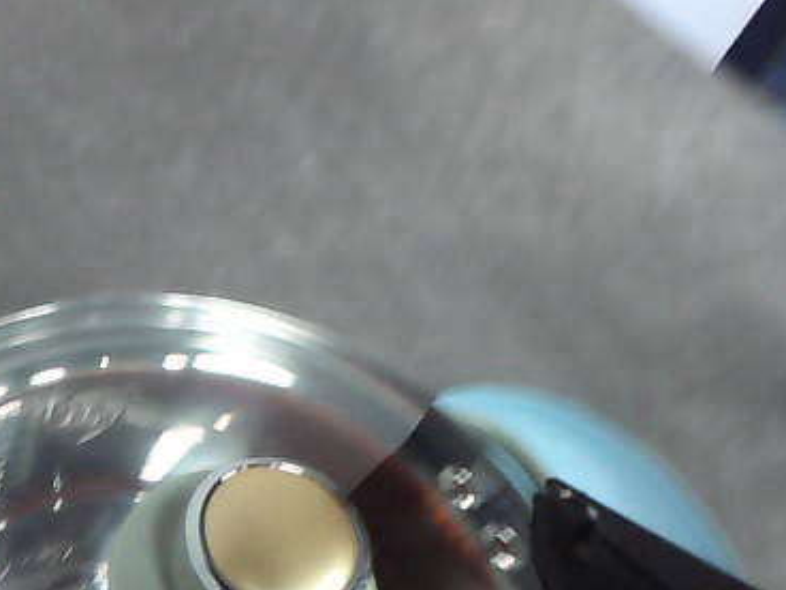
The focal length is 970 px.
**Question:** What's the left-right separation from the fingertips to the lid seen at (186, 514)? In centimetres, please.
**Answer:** 1.8 centimetres left

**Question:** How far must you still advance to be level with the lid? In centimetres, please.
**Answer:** around 8.1 centimetres

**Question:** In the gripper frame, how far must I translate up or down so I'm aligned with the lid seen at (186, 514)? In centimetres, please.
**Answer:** 5.0 centimetres down

